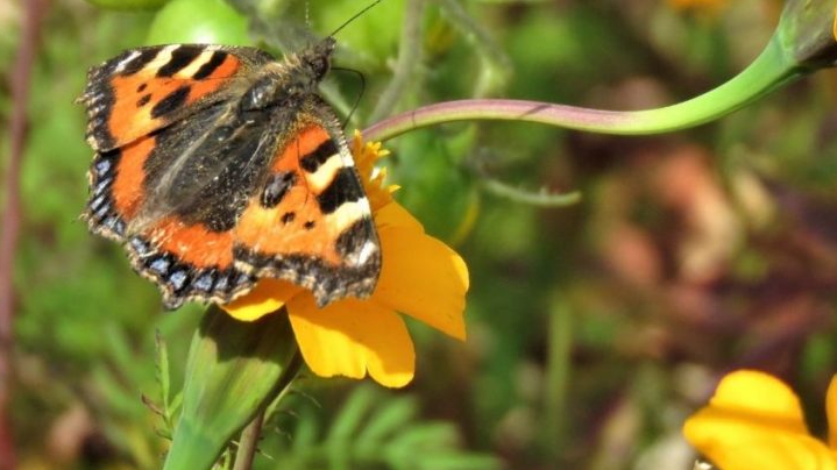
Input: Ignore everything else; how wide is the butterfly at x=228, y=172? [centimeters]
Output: 4.9
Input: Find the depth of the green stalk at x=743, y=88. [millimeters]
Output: 321
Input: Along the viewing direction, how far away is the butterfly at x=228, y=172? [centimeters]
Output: 34.4
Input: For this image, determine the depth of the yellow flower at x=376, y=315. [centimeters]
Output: 31.5
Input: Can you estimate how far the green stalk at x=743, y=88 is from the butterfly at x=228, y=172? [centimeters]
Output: 7.5
